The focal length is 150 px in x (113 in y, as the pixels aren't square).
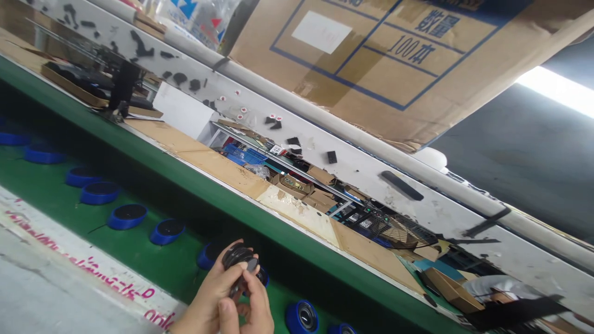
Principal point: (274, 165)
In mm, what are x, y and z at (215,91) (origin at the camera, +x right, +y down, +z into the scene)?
(-57, -95, 141)

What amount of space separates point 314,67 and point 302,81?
0.016 metres

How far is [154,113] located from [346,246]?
1.598 meters

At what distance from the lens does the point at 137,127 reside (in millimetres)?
760

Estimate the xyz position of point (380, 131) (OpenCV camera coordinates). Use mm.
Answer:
(94, -39, 130)

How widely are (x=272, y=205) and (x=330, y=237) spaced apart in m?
0.357

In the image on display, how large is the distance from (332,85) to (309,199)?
6.882ft

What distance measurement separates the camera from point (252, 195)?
0.703 m

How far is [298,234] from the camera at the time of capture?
1.970 feet

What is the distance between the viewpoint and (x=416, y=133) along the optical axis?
0.398 feet

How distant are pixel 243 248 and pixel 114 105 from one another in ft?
3.145

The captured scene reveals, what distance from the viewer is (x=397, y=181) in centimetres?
13.1

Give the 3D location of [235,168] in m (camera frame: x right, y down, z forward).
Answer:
(-0.244, 0.025, 0.900)

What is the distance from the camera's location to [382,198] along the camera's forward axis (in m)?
0.138

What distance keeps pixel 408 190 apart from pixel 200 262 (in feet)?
1.458

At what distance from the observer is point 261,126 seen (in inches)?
5.60

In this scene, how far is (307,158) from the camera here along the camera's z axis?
14.2 cm

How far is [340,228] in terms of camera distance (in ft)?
2.973
